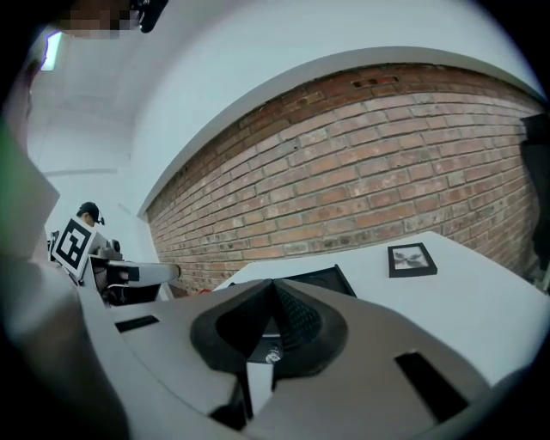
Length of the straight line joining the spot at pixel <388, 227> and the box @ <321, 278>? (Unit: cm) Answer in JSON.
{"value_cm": 36.3}
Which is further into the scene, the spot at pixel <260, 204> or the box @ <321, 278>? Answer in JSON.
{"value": "spot at pixel <260, 204>"}
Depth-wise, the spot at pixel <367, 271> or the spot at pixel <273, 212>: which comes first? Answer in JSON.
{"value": "spot at pixel <367, 271>"}
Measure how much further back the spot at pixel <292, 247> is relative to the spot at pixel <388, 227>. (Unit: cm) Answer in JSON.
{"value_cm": 16.1}
